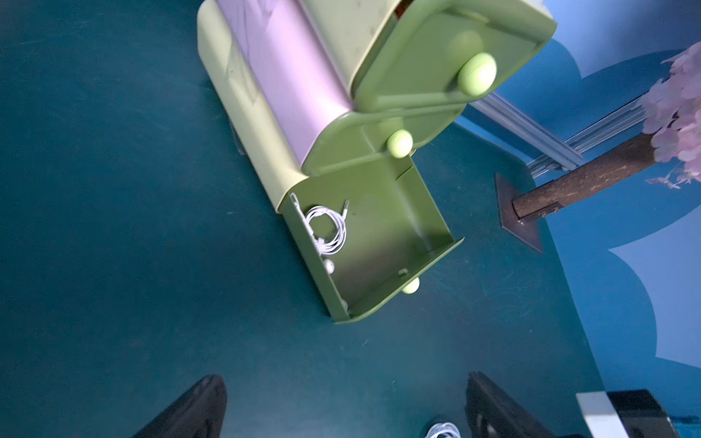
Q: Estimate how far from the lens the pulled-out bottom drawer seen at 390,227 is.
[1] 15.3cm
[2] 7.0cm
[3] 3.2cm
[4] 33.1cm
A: 4
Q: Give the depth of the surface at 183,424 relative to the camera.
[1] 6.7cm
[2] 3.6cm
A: 1
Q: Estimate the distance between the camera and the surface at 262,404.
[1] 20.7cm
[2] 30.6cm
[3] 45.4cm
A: 1
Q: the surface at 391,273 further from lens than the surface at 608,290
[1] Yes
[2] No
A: 2
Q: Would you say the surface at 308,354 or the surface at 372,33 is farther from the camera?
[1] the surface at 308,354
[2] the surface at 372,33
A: 1
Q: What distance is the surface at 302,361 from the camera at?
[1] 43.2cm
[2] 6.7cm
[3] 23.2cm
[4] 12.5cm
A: 3
